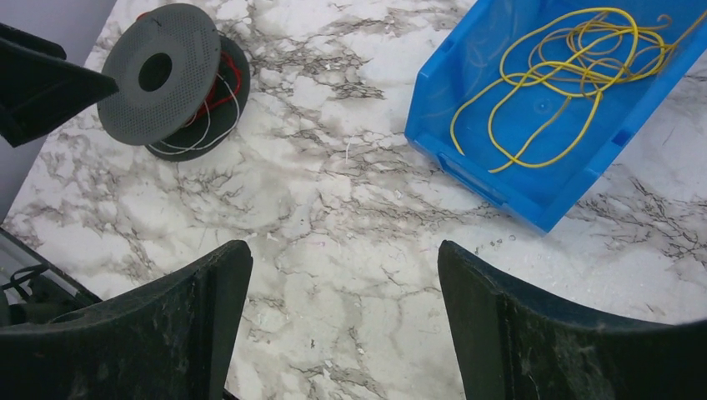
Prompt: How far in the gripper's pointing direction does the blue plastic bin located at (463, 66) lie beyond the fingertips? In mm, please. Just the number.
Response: 216

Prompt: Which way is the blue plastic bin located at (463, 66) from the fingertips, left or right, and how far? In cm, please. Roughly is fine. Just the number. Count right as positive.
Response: 10

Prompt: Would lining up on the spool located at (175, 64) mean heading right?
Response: No.

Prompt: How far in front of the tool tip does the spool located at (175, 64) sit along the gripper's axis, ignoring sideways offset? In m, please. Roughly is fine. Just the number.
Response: 0.34

